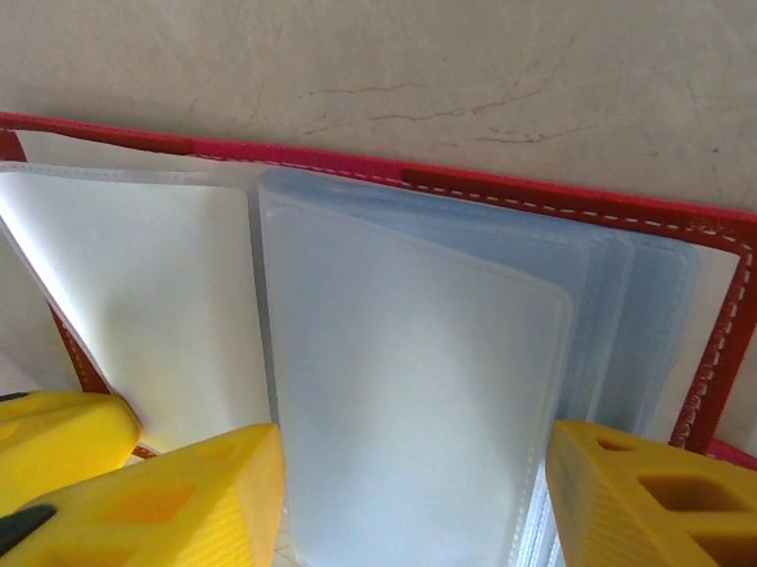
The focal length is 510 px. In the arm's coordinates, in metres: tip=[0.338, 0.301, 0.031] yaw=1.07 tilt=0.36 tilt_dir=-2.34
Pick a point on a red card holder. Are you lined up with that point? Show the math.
Red card holder: at (740, 233)
Where the gripper would land: (431, 415)
Error right in the picture ≈ 0.046 m
Error up in the picture ≈ 0.042 m
Picture right, in the arm's axes = (cos(yaw), sin(yaw)) = (cos(1.07), sin(1.07)) = (0.480, 0.877)
Picture up, in the arm's axes = (-sin(yaw), cos(yaw)) = (-0.877, 0.480)
Move = error right × picture right + error up × picture up = 0.046 × (0.480, 0.877) + 0.042 × (-0.877, 0.480) = (-0.015, 0.061) m
Target = tip + move = (0.338, 0.301) + (-0.015, 0.061) = (0.323, 0.362) m
Length of the move = √((-0.015)² + 0.061²) = 0.063 m
Lined up (within 0.02 m)? 0.063 ≥ 0.02, so no
